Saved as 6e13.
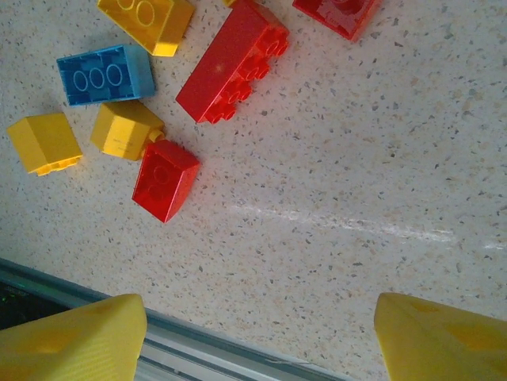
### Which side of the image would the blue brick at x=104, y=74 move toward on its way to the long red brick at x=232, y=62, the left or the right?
right

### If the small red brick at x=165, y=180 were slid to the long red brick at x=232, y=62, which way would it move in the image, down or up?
up

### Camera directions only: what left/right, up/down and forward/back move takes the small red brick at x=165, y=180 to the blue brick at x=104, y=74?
left: 1.5 in / up: 2.7 in / back: 0.3 in

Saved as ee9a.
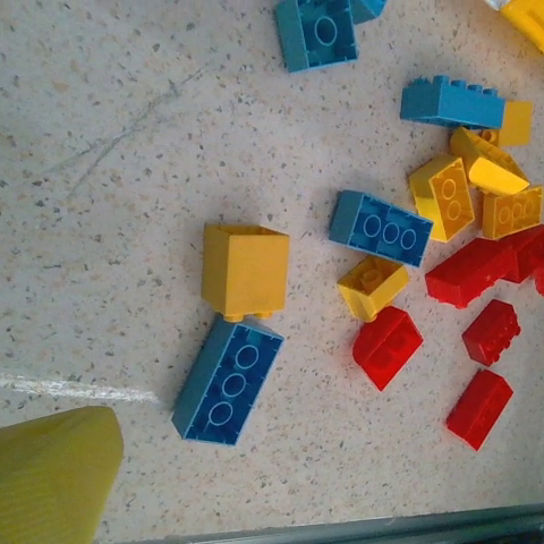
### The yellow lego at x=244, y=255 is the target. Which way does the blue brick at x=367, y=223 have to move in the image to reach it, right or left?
left

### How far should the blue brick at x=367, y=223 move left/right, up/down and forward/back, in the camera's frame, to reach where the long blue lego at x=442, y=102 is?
right: 1.7 in / up: 2.7 in / back: 0.4 in

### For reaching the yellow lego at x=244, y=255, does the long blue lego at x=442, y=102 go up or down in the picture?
down

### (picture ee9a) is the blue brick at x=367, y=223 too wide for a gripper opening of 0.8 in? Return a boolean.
true

